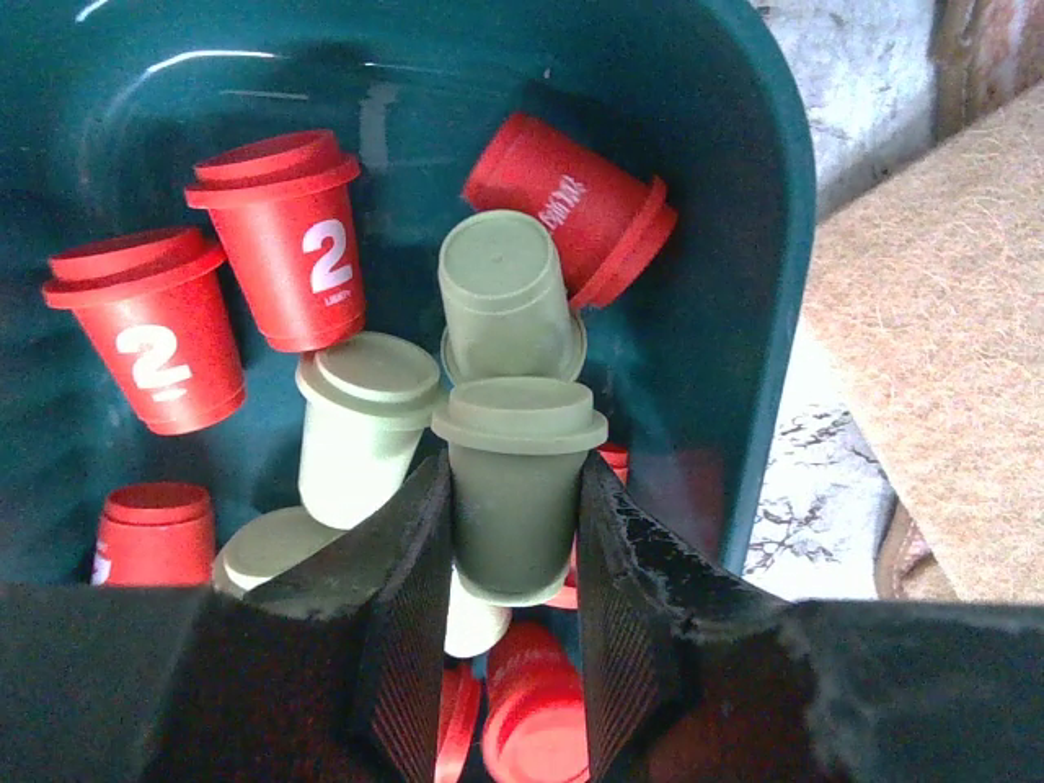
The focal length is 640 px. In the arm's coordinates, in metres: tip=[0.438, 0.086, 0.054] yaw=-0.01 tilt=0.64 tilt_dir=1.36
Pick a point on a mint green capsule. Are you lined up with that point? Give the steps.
Mint green capsule: pixel (513, 482)
Where the gripper would land, going straight down: (501, 472)
Error right in the image ≈ 0.000 m
Error up in the image ≈ 0.007 m
Image right, in the arm's axes = (cos(yaw), sin(yaw)) = (cos(-0.01), sin(-0.01)) = (1.000, -0.010)
Image up, in the arm's axes = (-sin(yaw), cos(yaw)) = (0.010, 1.000)
Move = error right * image right + error up * image up = 0.000 * (1.000, -0.010) + 0.007 * (0.010, 1.000) = (0.000, 0.007) m
Target = tip + move = (0.438, 0.086) + (0.000, 0.007) = (0.438, 0.093) m
Length of the move = sqrt(0.000^2 + 0.007^2) = 0.007 m
Lined up (within 0.02 m)? 0.007 < 0.02, so yes
